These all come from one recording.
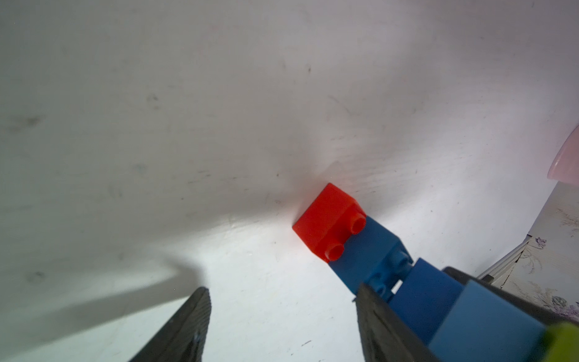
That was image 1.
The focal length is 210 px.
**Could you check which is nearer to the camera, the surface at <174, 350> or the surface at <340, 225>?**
surface at <174, 350>

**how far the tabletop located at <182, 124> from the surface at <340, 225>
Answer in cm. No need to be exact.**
8

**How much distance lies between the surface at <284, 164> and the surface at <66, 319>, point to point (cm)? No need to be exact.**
10

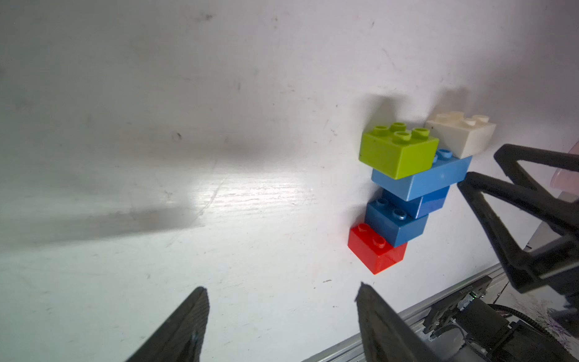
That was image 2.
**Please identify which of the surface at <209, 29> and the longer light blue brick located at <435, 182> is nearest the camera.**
surface at <209, 29>

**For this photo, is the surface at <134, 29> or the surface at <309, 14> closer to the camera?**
surface at <134, 29>

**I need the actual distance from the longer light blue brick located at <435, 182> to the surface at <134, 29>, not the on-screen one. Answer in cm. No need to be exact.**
18

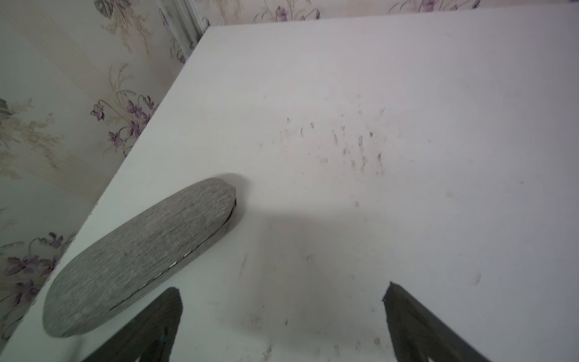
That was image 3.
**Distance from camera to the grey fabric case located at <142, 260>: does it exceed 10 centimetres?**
yes

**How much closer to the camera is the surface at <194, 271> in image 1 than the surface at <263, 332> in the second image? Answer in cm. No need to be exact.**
9

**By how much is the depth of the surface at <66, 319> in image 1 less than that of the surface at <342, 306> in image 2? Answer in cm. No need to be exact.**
15

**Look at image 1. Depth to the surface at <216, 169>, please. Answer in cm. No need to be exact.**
8

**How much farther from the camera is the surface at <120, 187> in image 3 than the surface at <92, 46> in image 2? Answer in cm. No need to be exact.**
17

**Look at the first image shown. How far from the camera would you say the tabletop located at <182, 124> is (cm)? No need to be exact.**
7

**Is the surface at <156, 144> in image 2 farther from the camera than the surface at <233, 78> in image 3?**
no

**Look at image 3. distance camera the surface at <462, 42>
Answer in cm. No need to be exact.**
27

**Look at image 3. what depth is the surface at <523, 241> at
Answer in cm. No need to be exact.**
15

